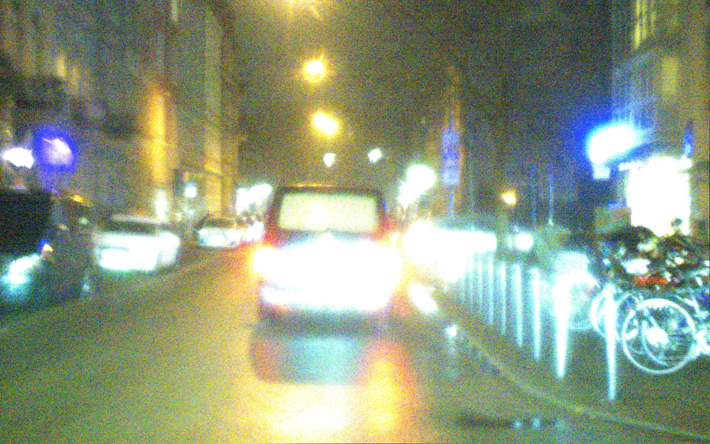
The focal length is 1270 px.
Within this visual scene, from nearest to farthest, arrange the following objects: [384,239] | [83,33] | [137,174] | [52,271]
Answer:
[384,239] → [52,271] → [83,33] → [137,174]

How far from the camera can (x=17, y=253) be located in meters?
19.6

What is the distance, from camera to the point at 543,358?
43.1 ft

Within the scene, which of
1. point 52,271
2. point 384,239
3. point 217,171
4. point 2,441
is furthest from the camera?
point 217,171

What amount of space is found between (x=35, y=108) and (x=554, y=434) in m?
29.3

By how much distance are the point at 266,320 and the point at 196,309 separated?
435cm

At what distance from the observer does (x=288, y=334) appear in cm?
1646

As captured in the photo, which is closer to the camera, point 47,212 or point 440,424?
point 440,424

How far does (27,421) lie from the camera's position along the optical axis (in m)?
9.41

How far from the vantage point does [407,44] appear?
3096cm

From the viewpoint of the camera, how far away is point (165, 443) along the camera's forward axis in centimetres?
840

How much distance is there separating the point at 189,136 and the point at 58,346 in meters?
60.4

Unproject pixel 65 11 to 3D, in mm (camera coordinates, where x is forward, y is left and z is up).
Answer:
(41449, 9400, 6683)

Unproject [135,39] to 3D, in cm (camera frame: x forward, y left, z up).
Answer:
(5416, 926, 755)

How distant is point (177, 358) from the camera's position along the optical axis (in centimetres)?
1349

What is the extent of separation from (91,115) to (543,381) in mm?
34146

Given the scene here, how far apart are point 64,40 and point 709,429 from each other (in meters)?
35.1

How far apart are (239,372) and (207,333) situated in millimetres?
4196

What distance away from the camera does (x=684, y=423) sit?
30.6 ft

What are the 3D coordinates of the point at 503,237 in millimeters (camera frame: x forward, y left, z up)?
(36028, -4273, -562)

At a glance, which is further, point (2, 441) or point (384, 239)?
point (384, 239)

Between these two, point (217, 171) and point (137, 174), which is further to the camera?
point (217, 171)

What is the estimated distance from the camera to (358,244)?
16.4 metres
